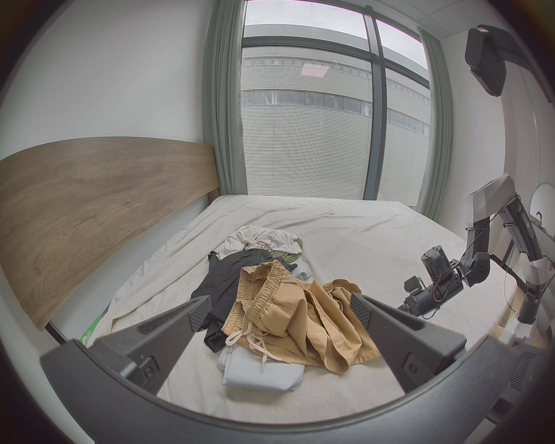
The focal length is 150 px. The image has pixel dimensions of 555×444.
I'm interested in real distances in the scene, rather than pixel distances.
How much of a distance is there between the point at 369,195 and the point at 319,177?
0.60 metres

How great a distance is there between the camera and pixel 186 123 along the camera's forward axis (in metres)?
0.86

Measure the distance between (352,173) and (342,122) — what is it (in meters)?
0.54

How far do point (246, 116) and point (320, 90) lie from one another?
0.76 meters

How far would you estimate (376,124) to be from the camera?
3.954ft

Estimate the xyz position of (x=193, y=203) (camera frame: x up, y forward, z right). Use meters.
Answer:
(0.139, 1.000, -0.605)

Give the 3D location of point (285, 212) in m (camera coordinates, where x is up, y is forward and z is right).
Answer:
(0.070, 0.998, 0.054)

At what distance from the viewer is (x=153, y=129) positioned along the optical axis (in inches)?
21.77

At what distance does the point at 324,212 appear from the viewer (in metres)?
1.00

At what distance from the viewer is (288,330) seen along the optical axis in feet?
0.84

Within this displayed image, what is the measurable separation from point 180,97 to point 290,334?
4.423 ft

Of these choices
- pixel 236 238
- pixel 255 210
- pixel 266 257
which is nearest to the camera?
pixel 266 257

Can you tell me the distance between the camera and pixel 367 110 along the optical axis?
1.20 meters

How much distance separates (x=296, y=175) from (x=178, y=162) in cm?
105.6

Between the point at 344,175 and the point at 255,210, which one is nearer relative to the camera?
the point at 255,210

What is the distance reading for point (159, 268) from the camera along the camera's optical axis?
44.2cm

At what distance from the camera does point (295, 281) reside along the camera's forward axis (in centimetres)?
30.2

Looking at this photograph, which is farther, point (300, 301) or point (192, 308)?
point (300, 301)

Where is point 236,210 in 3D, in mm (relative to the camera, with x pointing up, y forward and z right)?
(79, 994, -272)

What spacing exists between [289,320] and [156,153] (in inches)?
33.06

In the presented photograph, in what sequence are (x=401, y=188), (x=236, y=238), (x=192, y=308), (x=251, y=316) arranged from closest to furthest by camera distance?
(x=192, y=308)
(x=251, y=316)
(x=236, y=238)
(x=401, y=188)

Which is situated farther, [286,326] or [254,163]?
[254,163]

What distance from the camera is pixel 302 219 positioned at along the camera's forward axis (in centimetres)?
88.1
